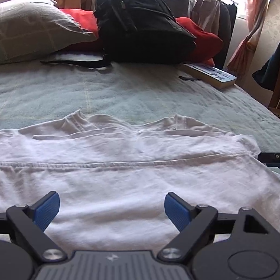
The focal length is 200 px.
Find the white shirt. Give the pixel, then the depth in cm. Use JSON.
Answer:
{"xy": [114, 181], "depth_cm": 21.6}

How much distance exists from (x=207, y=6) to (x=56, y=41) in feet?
5.795

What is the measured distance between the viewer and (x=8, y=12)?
50.4 centimetres

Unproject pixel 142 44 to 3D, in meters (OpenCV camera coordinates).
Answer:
(0.016, -0.305, 0.593)

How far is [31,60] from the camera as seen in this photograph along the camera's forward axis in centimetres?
52.7

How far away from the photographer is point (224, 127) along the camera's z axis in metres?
0.411

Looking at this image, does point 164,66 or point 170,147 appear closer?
point 170,147

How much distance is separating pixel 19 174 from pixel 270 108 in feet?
4.498

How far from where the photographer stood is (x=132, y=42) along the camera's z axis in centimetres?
57.4

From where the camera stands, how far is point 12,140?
0.725 ft

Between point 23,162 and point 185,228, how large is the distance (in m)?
0.194

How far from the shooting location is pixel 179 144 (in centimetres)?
30.4

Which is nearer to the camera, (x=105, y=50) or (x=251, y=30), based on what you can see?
(x=105, y=50)

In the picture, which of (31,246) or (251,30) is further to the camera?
(251,30)

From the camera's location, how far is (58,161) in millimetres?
217

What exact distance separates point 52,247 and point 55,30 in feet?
2.154

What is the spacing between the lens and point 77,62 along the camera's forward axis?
0.530m

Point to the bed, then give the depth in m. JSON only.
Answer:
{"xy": [87, 92], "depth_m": 0.394}

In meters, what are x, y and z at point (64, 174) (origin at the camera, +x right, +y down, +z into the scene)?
(-0.081, 0.037, 0.203)
